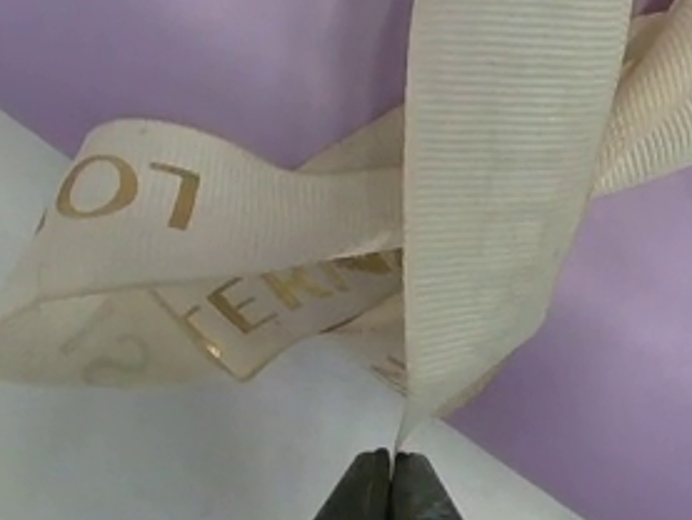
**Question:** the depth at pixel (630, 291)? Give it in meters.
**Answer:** 0.144 meters, roughly.

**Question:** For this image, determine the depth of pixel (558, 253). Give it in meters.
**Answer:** Around 0.123 meters.

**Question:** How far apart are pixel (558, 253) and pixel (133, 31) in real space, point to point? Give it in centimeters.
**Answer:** Best guess: 6.3 centimeters.

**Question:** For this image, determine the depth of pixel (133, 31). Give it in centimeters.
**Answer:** The depth is 13.4 centimeters.

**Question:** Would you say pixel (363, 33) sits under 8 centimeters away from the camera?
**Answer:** No.

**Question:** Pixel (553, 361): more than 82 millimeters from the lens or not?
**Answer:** Yes.

